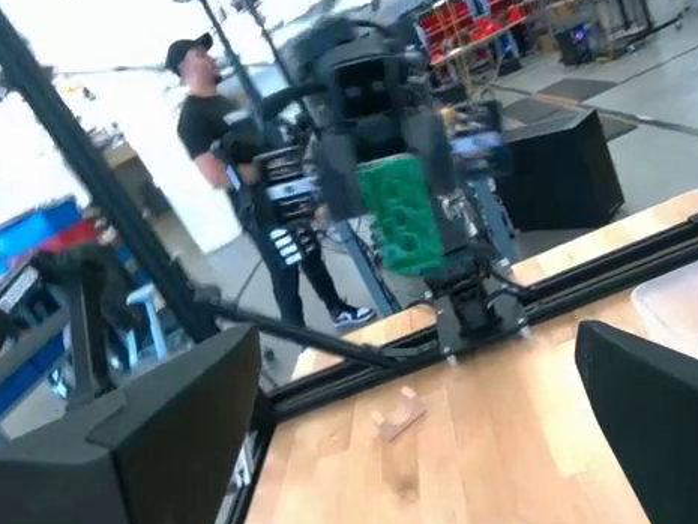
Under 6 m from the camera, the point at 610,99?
Yes.
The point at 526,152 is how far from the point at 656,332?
2.048 m.
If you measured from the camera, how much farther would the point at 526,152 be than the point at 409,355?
1.682 m.
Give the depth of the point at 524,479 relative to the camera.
0.447 m.
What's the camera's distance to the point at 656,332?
0.501 m.
